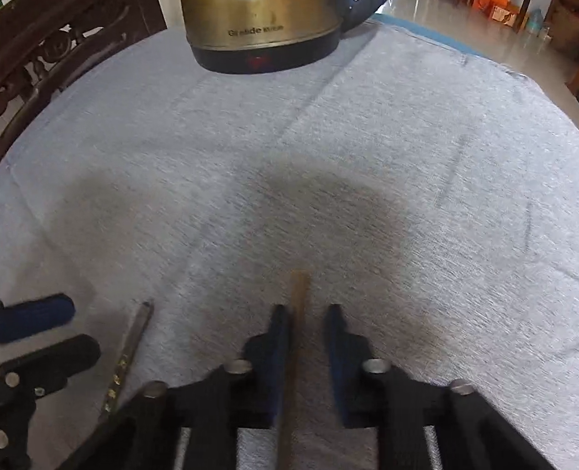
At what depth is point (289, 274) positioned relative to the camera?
0.469 ft

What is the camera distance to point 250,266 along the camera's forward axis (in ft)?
0.480

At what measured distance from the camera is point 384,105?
0.643 ft

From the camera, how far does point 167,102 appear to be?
219mm

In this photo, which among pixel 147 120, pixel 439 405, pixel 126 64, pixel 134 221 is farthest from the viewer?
pixel 126 64

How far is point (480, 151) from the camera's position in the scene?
0.173 m

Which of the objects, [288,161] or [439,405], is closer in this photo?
[439,405]

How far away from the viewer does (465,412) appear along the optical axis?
5.4 cm

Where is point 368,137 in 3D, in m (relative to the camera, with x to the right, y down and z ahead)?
(0.054, -0.068, 0.181)

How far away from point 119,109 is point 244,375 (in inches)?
10.98

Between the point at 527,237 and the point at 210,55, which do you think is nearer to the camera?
the point at 527,237

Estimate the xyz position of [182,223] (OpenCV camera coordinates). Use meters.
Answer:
(-0.065, -0.007, 0.161)

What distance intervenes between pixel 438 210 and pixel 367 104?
0.334 feet

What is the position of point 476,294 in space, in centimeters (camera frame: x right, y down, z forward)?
(10.4, 3.3, 13.0)

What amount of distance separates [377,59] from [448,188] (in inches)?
6.35

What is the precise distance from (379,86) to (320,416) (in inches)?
9.55

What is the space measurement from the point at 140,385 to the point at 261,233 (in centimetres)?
11.0

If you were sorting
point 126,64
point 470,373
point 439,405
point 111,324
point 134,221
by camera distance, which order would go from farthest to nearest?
point 126,64 > point 134,221 > point 111,324 > point 470,373 > point 439,405

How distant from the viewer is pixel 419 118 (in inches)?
7.43

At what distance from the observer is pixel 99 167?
192mm

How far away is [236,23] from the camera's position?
18.0cm

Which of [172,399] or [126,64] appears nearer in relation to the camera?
[172,399]

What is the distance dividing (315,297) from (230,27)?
21.9cm
